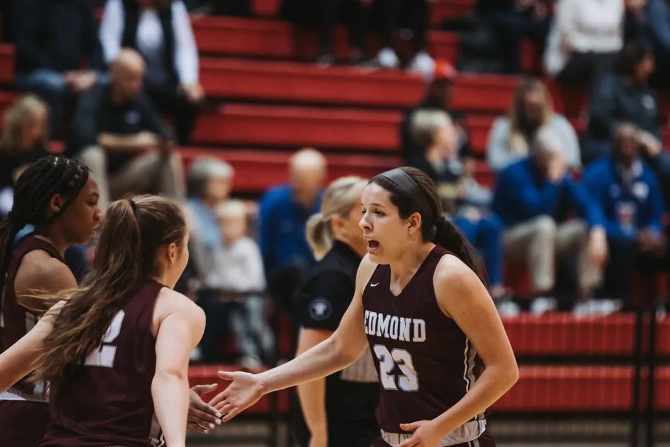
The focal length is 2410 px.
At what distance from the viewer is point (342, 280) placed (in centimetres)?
829

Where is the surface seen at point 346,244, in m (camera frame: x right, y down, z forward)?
(0.04, 0.08, 8.49)

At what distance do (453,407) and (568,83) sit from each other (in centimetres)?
1492

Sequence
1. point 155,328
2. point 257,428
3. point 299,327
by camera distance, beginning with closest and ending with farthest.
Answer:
point 155,328 → point 299,327 → point 257,428

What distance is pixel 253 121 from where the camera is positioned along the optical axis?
62.3ft

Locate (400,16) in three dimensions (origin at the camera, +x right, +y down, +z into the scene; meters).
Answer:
(0.55, -1.74, 20.23)

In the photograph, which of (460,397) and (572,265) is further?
(572,265)

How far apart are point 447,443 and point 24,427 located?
1249 mm

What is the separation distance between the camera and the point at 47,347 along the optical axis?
19.0 feet

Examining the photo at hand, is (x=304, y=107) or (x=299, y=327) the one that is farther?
(x=304, y=107)

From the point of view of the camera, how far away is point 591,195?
17022 mm

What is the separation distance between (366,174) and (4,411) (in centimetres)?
1147

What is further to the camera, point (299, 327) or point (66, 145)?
point (66, 145)

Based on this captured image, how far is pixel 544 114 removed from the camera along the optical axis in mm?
17704

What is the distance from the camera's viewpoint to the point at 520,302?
1391cm

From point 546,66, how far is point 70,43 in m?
5.55

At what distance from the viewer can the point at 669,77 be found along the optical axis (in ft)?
71.2

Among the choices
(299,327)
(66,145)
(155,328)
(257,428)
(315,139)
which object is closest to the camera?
(155,328)

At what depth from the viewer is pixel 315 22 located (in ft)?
66.2

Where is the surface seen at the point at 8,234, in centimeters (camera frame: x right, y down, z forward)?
(-96, 3, 707)

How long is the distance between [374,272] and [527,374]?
706cm

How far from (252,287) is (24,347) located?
9330 mm

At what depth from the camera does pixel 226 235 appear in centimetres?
1529
